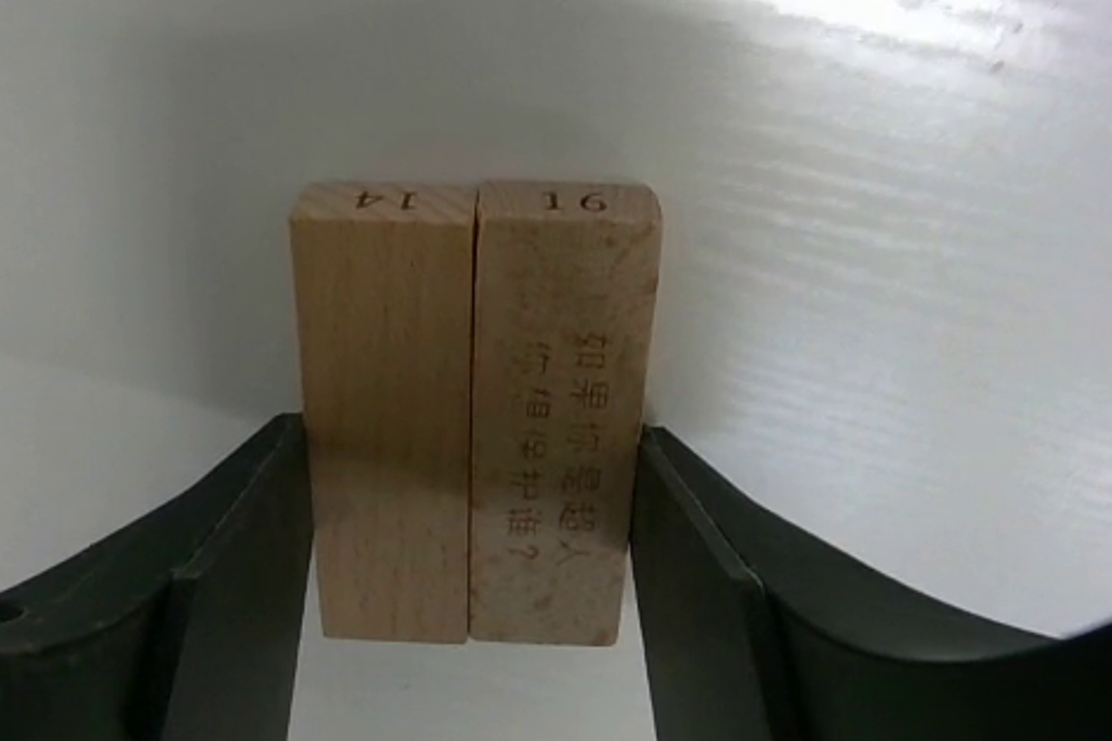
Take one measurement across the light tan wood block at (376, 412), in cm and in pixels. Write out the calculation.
Actual size: about 2.4 cm
Opposite edges: (306, 411), (469, 414)
Apparent size = sqrt((469 - 306)^2 + (414 - 411)^2) = 163 px
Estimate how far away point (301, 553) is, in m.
0.13
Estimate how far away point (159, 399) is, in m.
0.15
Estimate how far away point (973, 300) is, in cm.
13.6
